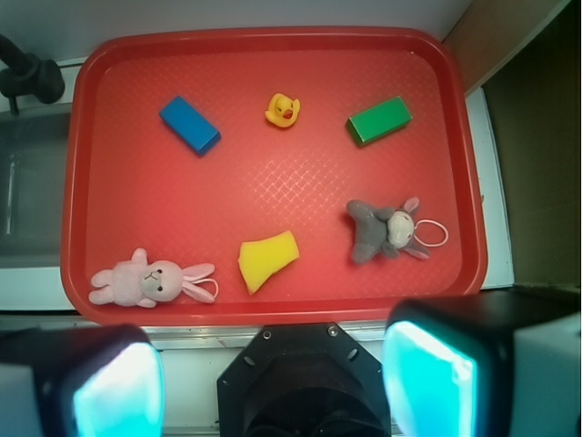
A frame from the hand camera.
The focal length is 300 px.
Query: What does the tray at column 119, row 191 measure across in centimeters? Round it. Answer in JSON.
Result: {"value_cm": 40}
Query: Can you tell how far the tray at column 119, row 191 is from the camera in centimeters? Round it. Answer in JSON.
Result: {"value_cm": 30}
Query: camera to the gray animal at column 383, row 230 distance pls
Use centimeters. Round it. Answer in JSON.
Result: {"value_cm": 28}
